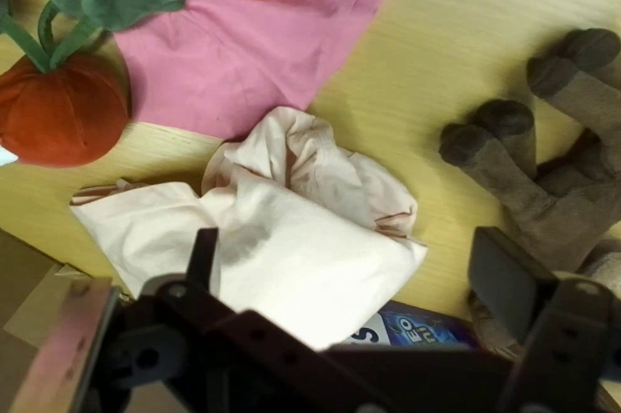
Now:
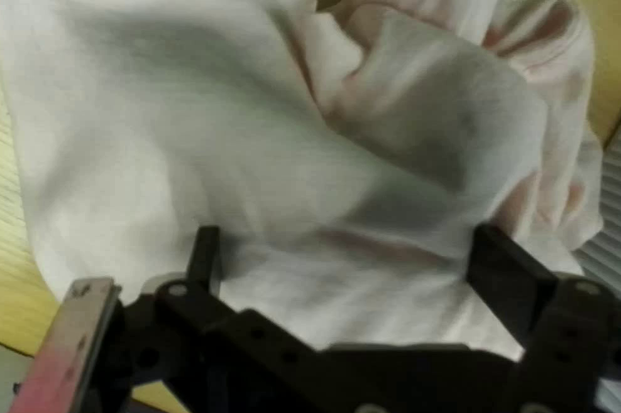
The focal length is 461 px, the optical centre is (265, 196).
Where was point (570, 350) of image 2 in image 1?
on the gripper
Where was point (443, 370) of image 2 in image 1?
on the gripper
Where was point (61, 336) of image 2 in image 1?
on the gripper
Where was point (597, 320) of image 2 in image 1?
on the gripper
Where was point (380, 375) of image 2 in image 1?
on the gripper
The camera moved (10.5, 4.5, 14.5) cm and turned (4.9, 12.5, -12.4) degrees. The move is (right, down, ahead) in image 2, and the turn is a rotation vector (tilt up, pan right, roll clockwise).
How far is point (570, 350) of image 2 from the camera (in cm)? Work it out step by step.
In image 1: it moves with the camera, so can't triangulate
Estimated depth ≈ 8.3 cm
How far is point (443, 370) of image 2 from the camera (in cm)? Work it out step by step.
In image 1: it moves with the camera, so can't triangulate
Estimated depth ≈ 8.8 cm
